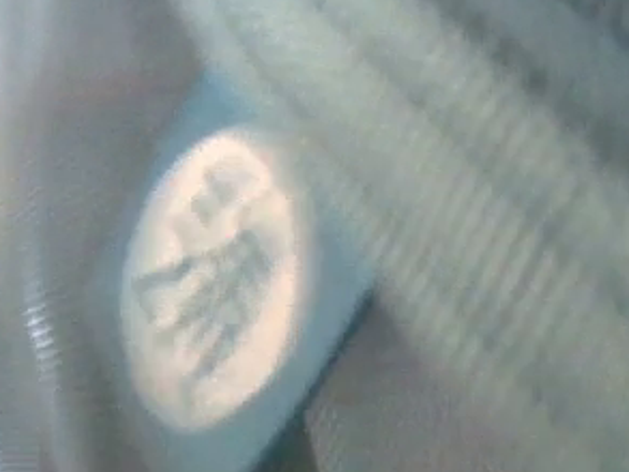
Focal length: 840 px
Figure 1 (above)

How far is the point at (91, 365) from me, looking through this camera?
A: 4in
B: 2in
A

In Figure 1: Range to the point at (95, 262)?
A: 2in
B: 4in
B

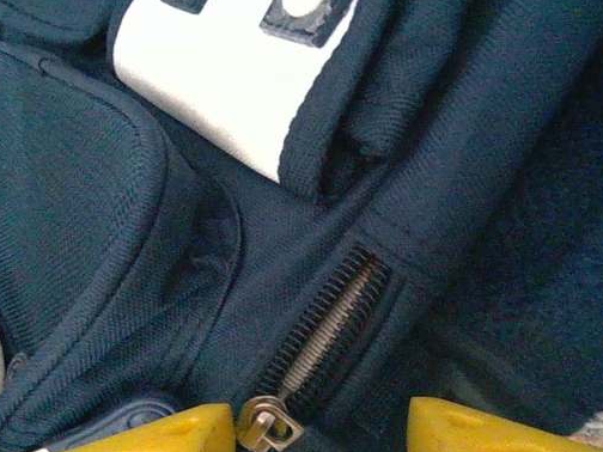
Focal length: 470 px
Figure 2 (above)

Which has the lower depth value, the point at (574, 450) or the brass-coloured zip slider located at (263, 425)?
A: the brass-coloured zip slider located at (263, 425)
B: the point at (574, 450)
B

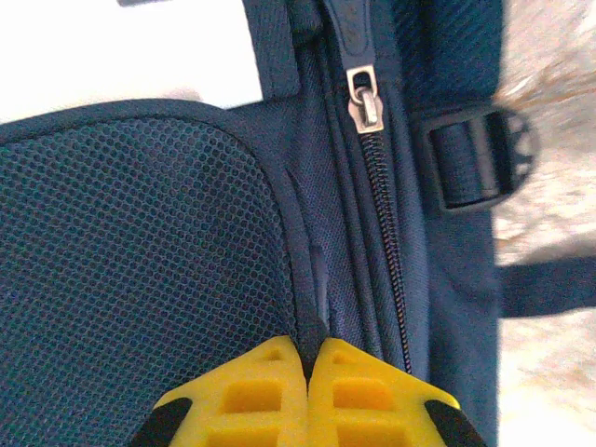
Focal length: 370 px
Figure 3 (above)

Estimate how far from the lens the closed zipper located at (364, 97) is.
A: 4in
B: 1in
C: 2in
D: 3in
A

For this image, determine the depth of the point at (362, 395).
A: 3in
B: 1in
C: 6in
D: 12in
A

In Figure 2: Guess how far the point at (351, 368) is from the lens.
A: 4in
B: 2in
A

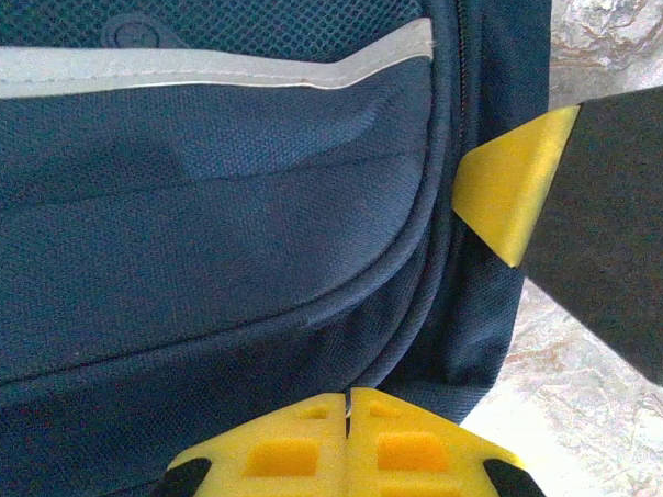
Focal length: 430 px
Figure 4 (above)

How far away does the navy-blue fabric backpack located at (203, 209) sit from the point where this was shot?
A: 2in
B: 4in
B

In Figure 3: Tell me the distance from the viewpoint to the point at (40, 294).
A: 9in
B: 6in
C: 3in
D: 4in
D

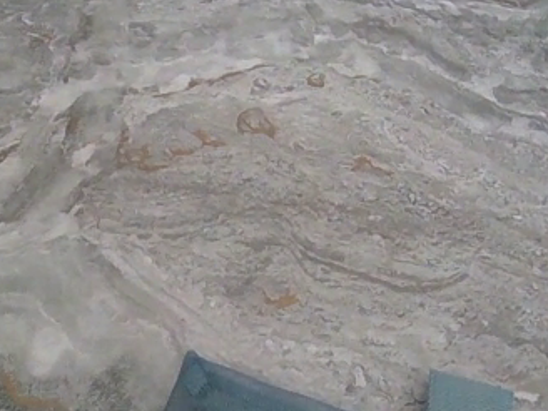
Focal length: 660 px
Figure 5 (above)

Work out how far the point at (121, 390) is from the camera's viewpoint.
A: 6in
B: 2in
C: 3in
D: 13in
A

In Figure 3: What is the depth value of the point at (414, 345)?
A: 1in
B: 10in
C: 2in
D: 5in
D

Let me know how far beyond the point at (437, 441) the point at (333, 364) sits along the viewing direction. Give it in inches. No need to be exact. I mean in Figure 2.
1in

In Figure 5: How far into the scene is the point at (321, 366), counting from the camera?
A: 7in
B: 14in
A

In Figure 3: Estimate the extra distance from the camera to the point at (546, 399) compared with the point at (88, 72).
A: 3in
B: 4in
A

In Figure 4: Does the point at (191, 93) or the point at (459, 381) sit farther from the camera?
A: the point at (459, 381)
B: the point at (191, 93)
A

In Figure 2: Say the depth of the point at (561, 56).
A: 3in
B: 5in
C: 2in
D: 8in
A

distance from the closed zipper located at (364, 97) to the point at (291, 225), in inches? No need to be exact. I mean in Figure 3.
2in

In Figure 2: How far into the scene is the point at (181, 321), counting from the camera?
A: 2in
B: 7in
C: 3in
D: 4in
D

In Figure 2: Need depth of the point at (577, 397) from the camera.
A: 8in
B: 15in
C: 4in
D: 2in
C

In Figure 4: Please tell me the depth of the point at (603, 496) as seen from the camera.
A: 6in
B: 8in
B

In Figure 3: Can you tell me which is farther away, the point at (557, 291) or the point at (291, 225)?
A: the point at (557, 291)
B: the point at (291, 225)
A

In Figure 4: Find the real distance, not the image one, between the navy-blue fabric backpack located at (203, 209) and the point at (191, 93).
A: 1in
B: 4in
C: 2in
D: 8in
A

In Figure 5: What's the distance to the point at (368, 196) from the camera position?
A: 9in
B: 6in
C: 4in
A

